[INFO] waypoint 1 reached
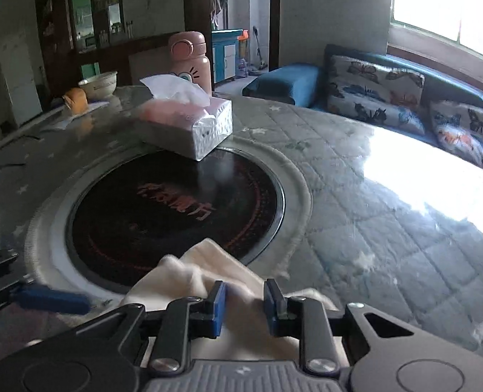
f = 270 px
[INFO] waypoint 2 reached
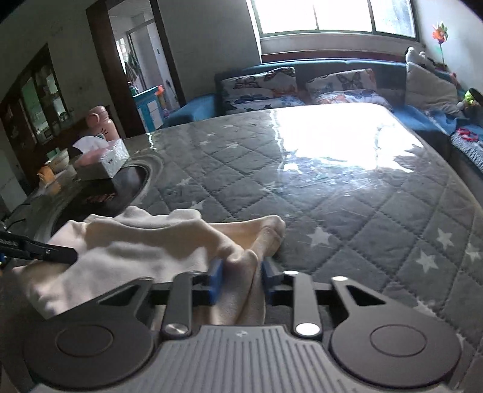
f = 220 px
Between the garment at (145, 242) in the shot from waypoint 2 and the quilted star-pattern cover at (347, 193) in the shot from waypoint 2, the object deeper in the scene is the quilted star-pattern cover.
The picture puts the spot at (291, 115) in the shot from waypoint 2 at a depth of 0.459 m.
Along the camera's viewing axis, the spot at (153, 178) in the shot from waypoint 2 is 0.360 m out.
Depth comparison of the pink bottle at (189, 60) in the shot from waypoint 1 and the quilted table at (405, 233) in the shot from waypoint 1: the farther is the pink bottle.
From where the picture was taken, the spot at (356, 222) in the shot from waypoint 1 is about 0.240 m away.
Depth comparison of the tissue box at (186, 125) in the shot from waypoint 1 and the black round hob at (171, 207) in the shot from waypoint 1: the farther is the tissue box.
